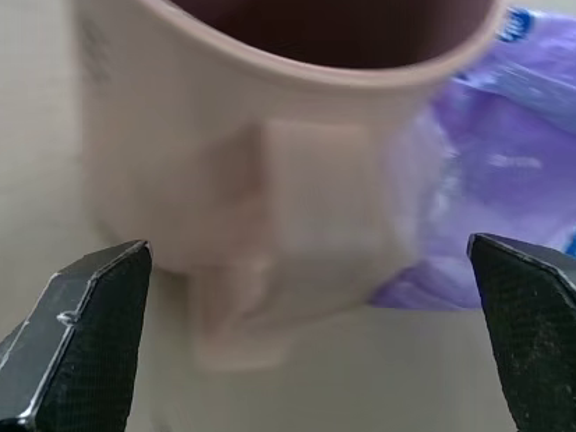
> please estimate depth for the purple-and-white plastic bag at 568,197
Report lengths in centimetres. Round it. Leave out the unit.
18
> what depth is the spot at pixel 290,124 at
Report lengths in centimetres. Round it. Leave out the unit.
10
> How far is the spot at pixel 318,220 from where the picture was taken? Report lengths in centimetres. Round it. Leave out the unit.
10
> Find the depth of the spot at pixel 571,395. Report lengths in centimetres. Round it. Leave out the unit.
7
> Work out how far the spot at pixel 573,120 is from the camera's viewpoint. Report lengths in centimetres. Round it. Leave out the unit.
18
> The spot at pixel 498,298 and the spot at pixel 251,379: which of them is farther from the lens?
spot at pixel 251,379
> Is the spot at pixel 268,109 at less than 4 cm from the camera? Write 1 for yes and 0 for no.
0
